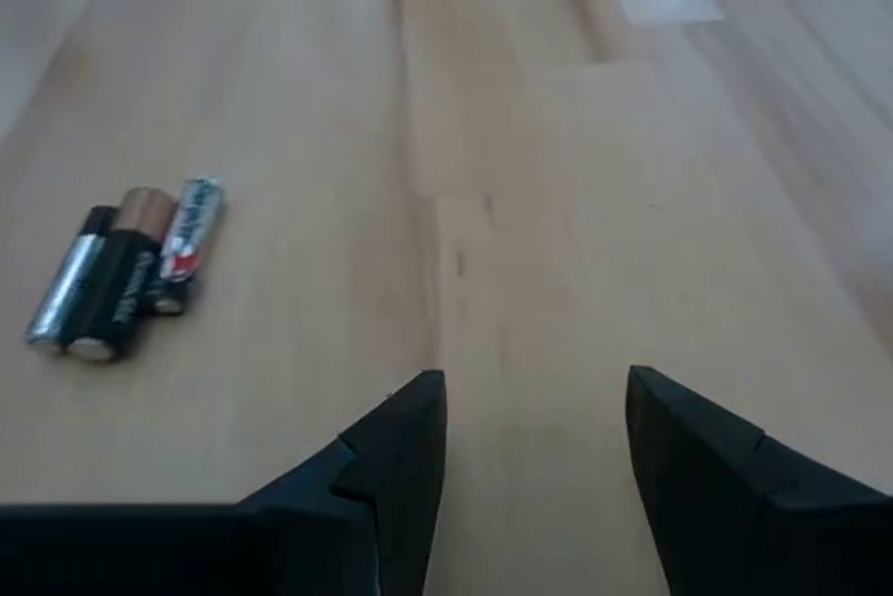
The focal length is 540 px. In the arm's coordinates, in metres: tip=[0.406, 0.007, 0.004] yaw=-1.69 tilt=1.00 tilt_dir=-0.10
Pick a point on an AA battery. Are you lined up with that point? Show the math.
AA battery: pixel (50, 323)
Where the gripper would land if lowered vertically: (525, 421)
Error right in the image: about -0.110 m
Error up in the image: about 0.020 m
Image right, in the arm's axes = (cos(yaw), sin(yaw)) = (cos(-1.69), sin(-1.69)) = (-0.119, -0.993)
Image up, in the arm's axes = (-sin(yaw), cos(yaw)) = (0.993, -0.119)
Move = error right * image right + error up * image up = -0.110 * (-0.119, -0.993) + 0.020 * (0.993, -0.119) = (0.033, 0.107) m
Goal = tip + move = (0.406, 0.007) + (0.033, 0.107) = (0.439, 0.114) m
Length of the move = sqrt(0.033^2 + 0.107^2) = 0.112 m
Lined up (within 0.02 m)? 0.112 >= 0.02, so no
